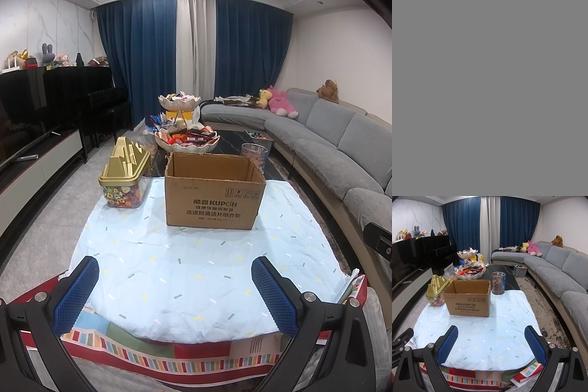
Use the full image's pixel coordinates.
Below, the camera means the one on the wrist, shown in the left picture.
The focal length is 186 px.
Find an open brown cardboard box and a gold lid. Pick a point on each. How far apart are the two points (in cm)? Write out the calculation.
Open brown cardboard box: pixel (213, 196), depth ≈ 41.7 cm
Gold lid: pixel (126, 177), depth ≈ 50.1 cm
Gap in the image plane ≈ 22.9 cm
Depth gap = 50.1 - 41.7 = 8.4 cm
Total distance = √(gap in the image plane² + depth gap²) = √(22.9² + 8.4²) = 24.4 cm
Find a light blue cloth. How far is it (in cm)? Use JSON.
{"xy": [192, 265], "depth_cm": 40.0}
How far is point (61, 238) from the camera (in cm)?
100.3
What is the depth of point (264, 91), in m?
2.132
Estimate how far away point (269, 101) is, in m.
2.130
